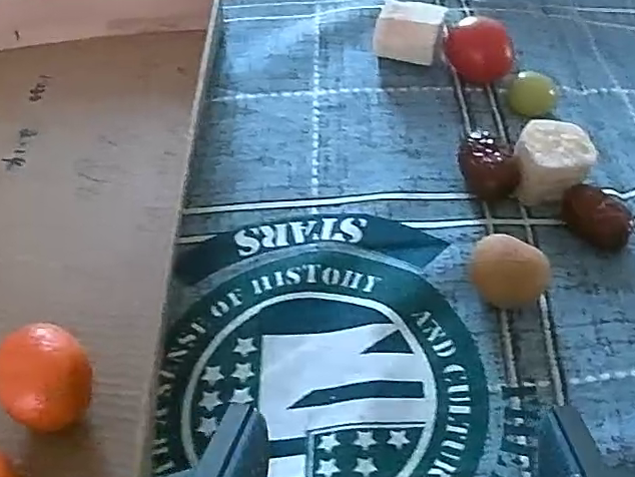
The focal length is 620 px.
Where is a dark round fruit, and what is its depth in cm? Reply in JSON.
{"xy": [490, 170], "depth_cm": 23.6}
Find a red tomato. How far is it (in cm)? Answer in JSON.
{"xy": [479, 48], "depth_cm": 27.6}
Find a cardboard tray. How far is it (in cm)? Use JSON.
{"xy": [0, 179], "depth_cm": 23.2}
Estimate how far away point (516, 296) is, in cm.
20.6
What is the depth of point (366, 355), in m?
0.20
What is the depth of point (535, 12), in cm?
33.3
